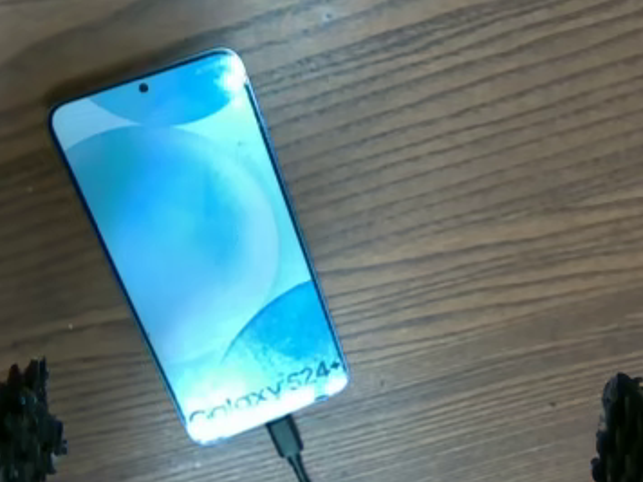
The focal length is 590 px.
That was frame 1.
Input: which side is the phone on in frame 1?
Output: left
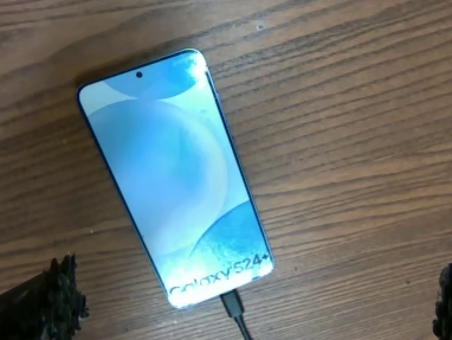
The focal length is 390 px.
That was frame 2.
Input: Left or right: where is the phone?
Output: left
